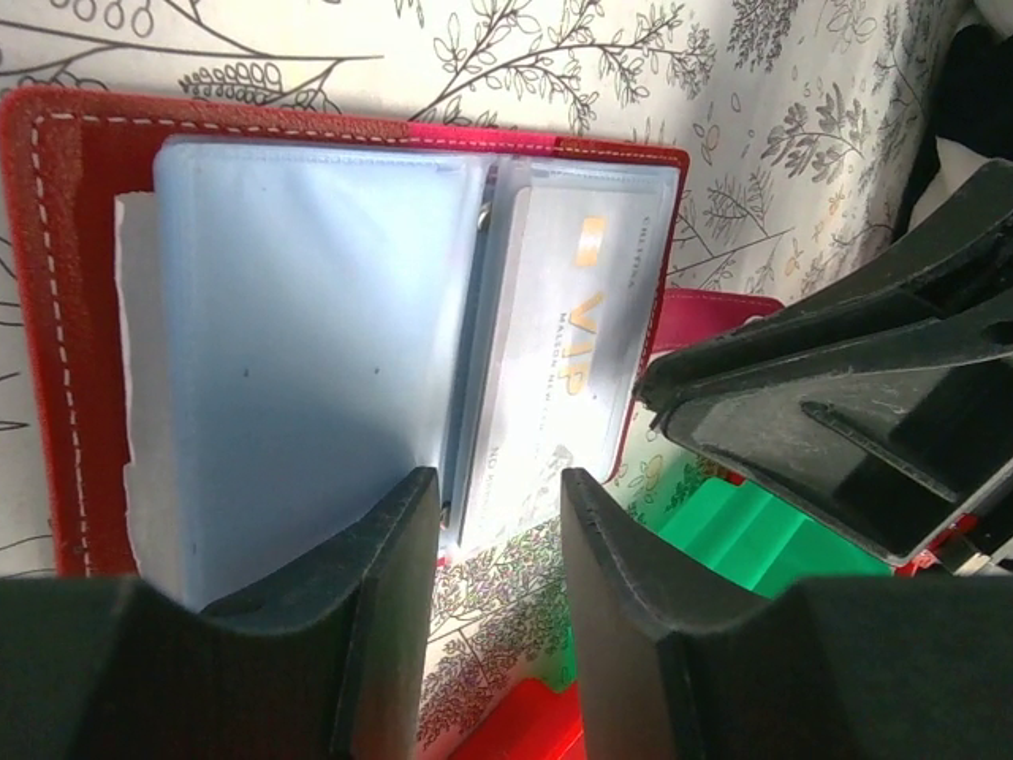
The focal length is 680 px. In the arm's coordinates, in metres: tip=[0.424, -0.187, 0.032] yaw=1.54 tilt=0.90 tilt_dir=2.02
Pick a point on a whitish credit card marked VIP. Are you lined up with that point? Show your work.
Whitish credit card marked VIP: at (573, 349)
Going straight down, the gripper lands at: (479, 461)
Offset right in the picture ≈ 0.030 m
Offset up in the picture ≈ 0.018 m
Picture right, in the arm's axes = (cos(yaw), sin(yaw)) = (cos(1.54), sin(1.54)) = (0.031, 1.000)
Picture up, in the arm's axes = (-sin(yaw), cos(yaw)) = (-1.000, 0.031)
Move = offset right · picture right + offset up · picture up = 0.030 · (0.031, 1.000) + 0.018 · (-1.000, 0.031) = (-0.017, 0.031) m
New position = tip + move = (0.424, -0.187) + (-0.017, 0.031) = (0.407, -0.156) m
Distance to move = √((-0.017)² + 0.031²) = 0.035 m
Lined up (within 0.02 m)? 0.035 ≥ 0.02, so no
